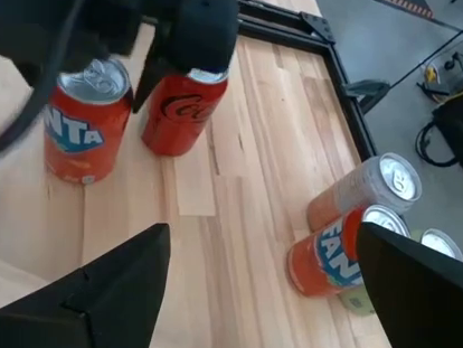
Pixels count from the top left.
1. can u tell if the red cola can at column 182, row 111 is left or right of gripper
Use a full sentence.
Aligning the TCP with the red cola can at column 182, row 111 requires a shift to the left.
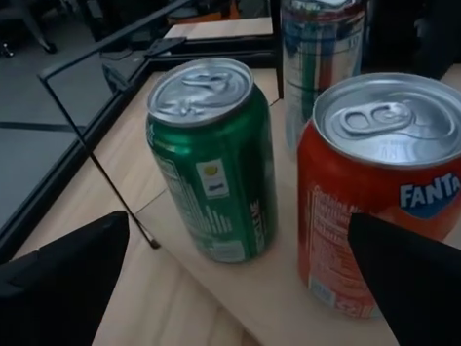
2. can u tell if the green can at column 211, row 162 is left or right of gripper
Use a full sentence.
Aligning the TCP with the green can at column 211, row 162 requires a shift to the left.
